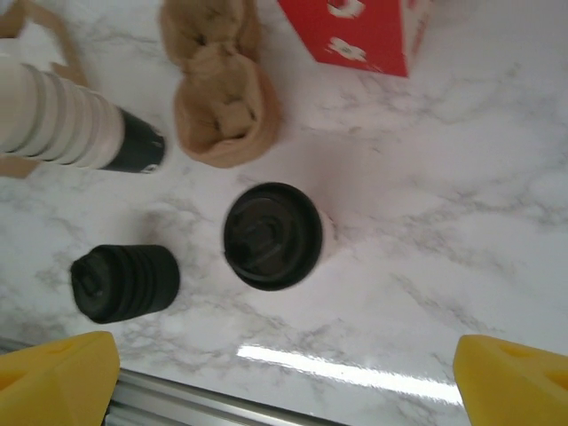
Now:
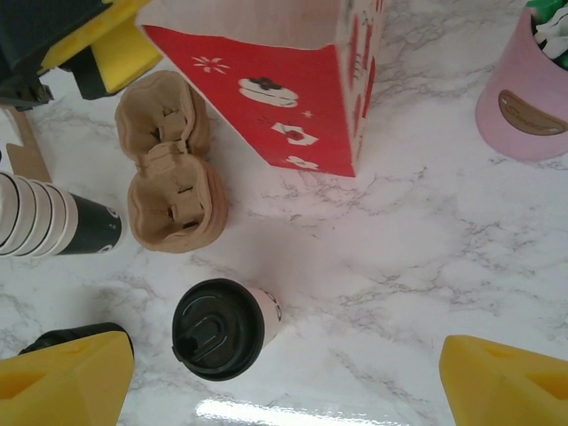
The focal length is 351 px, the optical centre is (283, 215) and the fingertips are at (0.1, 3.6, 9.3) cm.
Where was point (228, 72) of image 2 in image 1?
out of view
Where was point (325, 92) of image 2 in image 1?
out of view
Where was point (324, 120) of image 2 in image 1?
out of view
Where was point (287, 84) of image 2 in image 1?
out of view
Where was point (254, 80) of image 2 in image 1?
out of view
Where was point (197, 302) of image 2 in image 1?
[251, 204]
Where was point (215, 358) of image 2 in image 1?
[268, 264]
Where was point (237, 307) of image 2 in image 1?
[294, 210]
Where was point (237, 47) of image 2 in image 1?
out of view
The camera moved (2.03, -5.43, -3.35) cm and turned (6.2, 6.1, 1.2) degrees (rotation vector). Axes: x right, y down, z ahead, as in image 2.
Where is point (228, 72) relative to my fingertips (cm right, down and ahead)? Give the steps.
Same point in image 1: out of view, so can't triangulate
Estimated depth ≈ 21.5 cm
Right of the camera = (x - centre x) · depth / focal length = (228 - 283) · 21.5 / 351 = -3.4 cm
Down from the camera = (y - centre y) · depth / focal length = (72 - 215) · 21.5 / 351 = -8.8 cm
Offset = (right, down, depth) - fingertips = (-3.4, -8.8, 21.5) - (0.1, 3.6, 9.3) = (-3.5, -12.4, 12.2) cm
Between the fingers? no
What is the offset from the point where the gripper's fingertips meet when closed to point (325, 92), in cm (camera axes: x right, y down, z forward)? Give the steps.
Same point in image 1: out of view, so can't triangulate
Estimated depth ≈ 20.9 cm
Right of the camera = (x - centre x) · depth / focal length = (325 - 283) · 20.9 / 351 = 2.5 cm
Down from the camera = (y - centre y) · depth / focal length = (92 - 215) · 20.9 / 351 = -7.3 cm
Offset = (right, down, depth) - fingertips = (2.5, -7.3, 20.9) - (0.1, 3.6, 9.3) = (2.4, -10.9, 11.6) cm
Between the fingers? no
